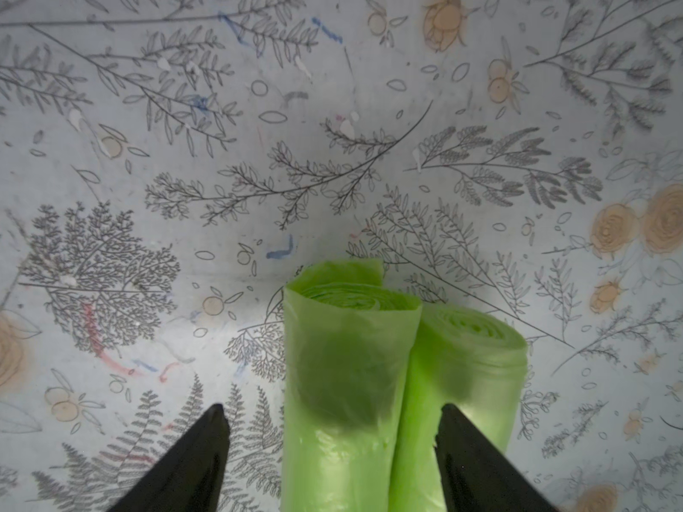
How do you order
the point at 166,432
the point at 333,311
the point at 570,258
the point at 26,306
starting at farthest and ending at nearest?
the point at 570,258 → the point at 166,432 → the point at 26,306 → the point at 333,311

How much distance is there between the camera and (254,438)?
152 millimetres

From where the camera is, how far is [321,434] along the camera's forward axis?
102 millimetres

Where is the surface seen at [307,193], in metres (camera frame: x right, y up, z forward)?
(-0.016, 0.027, 0.132)

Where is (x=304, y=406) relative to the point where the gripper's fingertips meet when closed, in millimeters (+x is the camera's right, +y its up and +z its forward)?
(-11, 0, 7)

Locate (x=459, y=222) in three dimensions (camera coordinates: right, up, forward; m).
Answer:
(0.061, 0.016, 0.151)

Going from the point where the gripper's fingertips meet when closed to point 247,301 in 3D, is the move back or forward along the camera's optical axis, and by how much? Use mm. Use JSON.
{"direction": "forward", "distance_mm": 41}

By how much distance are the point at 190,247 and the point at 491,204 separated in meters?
0.149

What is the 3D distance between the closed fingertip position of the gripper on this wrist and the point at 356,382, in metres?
0.013

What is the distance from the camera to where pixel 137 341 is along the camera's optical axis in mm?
129

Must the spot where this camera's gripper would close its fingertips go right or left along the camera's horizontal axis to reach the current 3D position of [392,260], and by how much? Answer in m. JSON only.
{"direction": "right", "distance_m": 0.029}

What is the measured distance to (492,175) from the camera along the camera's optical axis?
15.0cm

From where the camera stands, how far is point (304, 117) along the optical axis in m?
0.125

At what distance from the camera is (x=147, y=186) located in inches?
4.61

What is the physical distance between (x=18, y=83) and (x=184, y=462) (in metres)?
0.137

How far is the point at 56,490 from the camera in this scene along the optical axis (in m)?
0.136

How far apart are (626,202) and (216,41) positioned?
227 mm

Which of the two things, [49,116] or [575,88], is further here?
[575,88]

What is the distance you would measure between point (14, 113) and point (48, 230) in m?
0.041

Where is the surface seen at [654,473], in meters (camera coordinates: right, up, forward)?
(0.242, -0.157, 0.230)

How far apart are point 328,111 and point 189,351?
0.402 ft

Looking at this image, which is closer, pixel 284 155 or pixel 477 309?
pixel 284 155

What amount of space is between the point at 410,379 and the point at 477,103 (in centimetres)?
12.4

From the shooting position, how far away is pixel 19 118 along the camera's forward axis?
4.07 inches

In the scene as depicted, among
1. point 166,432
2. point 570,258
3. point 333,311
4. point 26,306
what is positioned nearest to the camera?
point 333,311

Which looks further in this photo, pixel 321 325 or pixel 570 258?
pixel 570 258

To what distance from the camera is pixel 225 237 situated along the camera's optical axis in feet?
0.420
